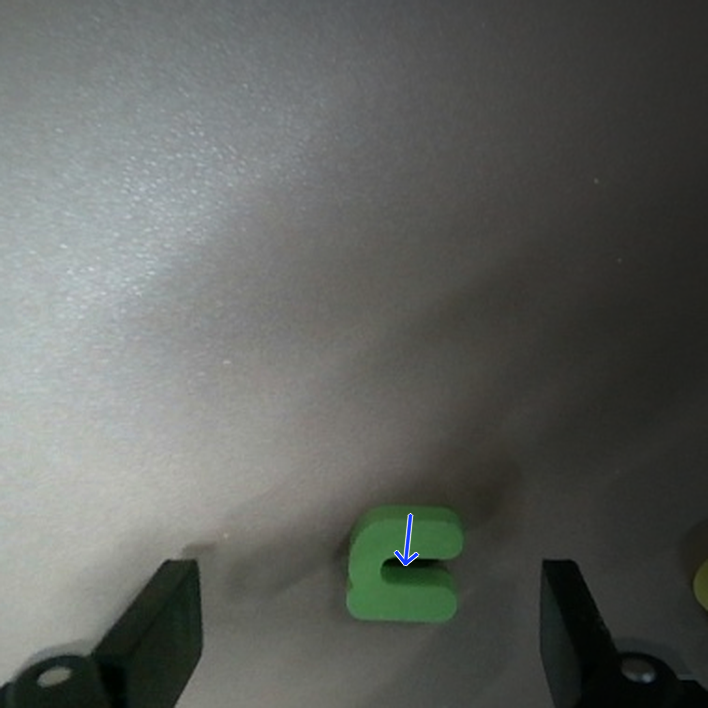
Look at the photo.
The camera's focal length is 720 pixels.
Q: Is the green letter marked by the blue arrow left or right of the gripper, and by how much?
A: 0.3 inches right
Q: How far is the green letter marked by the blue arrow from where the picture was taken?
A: 6.3 inches
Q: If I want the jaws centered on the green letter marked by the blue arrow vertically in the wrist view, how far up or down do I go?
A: 0.3 inches up
